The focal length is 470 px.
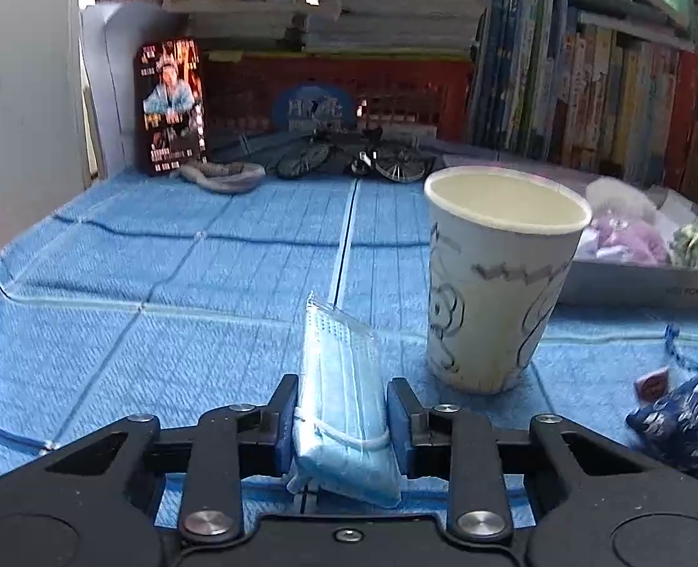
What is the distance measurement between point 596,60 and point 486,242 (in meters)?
0.556

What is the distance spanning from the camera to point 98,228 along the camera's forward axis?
0.340m

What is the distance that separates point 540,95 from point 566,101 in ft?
0.145

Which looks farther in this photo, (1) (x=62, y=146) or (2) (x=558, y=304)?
(1) (x=62, y=146)

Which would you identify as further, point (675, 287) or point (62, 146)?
point (62, 146)

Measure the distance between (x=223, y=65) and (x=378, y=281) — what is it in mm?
396

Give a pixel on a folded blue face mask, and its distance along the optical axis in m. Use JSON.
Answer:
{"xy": [342, 382], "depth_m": 0.139}

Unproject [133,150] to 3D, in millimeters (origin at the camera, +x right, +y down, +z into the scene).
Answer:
(-250, -154, 484)

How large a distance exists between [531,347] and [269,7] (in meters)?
0.453

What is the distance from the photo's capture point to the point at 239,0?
45.0cm

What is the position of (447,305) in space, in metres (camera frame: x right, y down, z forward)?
(0.043, 0.010, 0.202)

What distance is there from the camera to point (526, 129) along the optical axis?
58.6 cm

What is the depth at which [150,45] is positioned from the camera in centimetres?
46.5

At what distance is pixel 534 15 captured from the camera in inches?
19.69

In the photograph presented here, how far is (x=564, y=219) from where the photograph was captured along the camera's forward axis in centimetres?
20.0

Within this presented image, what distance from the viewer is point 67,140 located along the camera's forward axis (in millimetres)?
366

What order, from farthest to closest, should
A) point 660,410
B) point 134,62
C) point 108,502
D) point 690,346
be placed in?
point 134,62
point 690,346
point 660,410
point 108,502

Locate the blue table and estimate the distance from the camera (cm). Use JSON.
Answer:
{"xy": [101, 288], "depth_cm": 26.8}

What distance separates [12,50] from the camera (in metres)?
0.259
